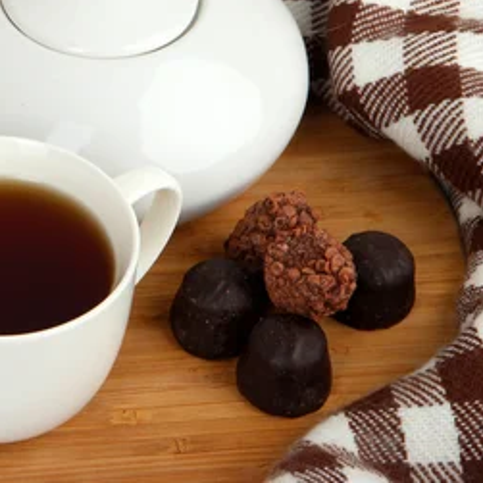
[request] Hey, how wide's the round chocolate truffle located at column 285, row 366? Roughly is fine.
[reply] About 3 cm.
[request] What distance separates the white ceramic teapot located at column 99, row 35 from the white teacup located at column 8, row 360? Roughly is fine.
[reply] About 14 cm.
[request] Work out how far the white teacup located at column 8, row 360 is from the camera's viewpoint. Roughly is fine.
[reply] About 64 cm.
